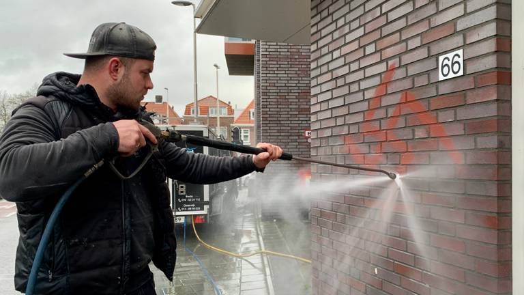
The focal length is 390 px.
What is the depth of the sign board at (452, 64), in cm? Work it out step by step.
Opposite edges: (462, 49), (438, 80)
Real size ~ 22.0 cm
Size in the image = sqrt((462 - 438)**2 + (80 - 49)**2) = 39 px
Distance = focal length * real size / size in the image = 390 * 22.0 / 39 = 220.0 cm
